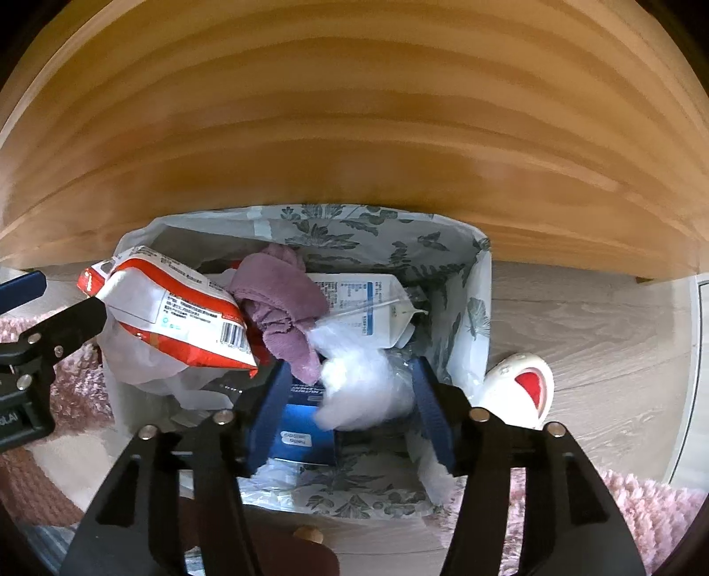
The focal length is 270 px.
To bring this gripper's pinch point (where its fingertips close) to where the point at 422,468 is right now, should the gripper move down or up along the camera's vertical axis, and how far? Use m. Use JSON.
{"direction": "down", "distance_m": 0.082}

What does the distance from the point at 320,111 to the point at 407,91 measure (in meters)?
0.03

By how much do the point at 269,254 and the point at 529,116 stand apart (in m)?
0.17

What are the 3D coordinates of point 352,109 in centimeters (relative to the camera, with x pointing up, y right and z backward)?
(7.0, 0.0, -8.6)

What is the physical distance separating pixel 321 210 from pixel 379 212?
0.116 feet

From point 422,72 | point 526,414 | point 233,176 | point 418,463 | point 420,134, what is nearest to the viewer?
point 422,72

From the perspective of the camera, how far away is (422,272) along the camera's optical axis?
8.86 inches

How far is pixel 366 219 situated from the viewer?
0.533 ft

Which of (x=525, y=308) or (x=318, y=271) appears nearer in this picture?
(x=318, y=271)

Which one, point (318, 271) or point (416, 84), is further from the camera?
point (318, 271)

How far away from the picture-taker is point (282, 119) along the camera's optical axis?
0.300 ft

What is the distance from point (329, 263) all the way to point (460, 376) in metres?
0.14

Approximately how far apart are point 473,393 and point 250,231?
17.6 centimetres

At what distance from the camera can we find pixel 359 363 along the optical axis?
0.20 m

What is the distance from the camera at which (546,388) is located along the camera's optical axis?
11.14 inches

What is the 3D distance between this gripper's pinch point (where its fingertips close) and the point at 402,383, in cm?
9.0

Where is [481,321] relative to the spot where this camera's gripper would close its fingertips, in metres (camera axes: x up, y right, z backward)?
(0.020, 0.072, -0.014)

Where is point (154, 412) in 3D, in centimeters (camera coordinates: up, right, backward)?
(-10.2, -17.0, -17.0)

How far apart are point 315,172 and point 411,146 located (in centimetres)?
5.1

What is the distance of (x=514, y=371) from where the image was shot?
0.29 m

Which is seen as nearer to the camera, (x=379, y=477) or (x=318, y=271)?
(x=379, y=477)

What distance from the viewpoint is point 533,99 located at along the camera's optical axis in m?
0.06

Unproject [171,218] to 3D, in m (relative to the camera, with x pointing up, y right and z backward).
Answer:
(0.053, -0.129, -0.158)

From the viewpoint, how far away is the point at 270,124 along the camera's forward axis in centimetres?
9.4

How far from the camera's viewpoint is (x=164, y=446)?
62 mm

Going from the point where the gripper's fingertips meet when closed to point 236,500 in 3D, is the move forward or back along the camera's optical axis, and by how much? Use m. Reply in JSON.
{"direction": "back", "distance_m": 0.081}

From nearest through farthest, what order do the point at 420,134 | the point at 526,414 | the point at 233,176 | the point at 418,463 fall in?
the point at 420,134
the point at 233,176
the point at 418,463
the point at 526,414
